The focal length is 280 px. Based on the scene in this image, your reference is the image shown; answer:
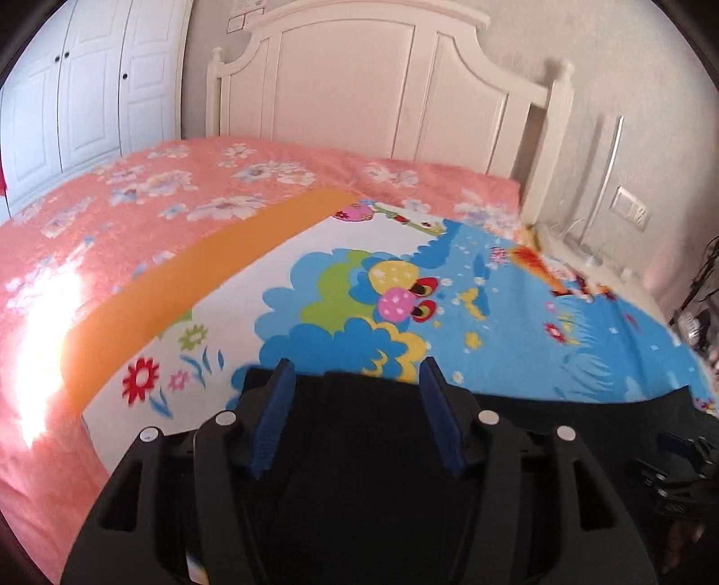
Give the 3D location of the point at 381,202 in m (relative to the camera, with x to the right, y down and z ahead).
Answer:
(0.046, -0.187, 0.529)

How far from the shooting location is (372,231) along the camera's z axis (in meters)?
0.424

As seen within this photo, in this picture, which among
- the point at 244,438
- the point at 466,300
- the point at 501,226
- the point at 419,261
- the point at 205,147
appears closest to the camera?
the point at 244,438

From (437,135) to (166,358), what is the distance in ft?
2.893

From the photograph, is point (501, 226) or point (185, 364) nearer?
point (185, 364)

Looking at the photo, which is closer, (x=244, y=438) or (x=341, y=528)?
(x=244, y=438)

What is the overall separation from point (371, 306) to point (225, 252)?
197 mm

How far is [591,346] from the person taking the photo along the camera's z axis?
0.856ft

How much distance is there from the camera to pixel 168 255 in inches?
12.35

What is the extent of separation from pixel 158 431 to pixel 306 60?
1171 millimetres

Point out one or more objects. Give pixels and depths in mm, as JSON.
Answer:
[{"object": "white headboard", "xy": [360, 90], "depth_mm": 759}]

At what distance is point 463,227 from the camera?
0.489 metres

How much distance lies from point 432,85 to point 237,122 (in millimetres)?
909

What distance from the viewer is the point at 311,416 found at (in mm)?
151

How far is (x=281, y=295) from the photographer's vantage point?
0.275m

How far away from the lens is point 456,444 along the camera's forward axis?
0.069 m

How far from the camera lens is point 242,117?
39.78 inches

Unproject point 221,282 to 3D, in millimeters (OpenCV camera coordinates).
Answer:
(-146, -15, 272)
